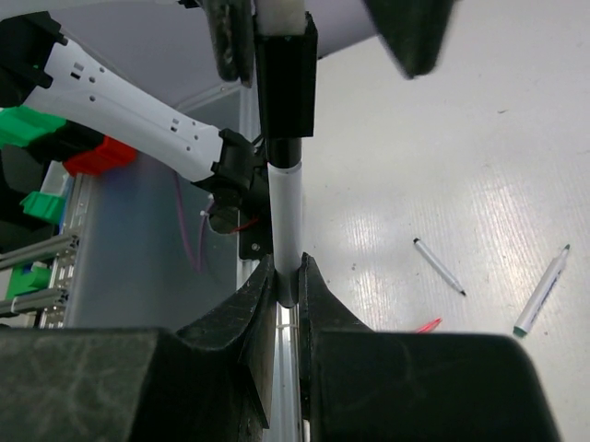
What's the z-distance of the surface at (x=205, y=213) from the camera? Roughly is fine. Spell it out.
sixty-four centimetres
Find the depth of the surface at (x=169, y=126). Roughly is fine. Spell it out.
forty-one centimetres
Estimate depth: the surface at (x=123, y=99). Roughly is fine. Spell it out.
thirty-seven centimetres
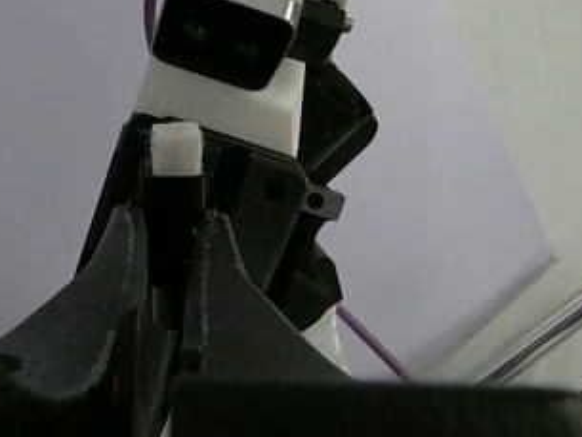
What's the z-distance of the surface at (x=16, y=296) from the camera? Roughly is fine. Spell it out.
eighty-three centimetres
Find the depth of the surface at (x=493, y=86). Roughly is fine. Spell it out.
one hundred six centimetres
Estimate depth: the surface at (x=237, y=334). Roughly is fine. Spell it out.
nine centimetres
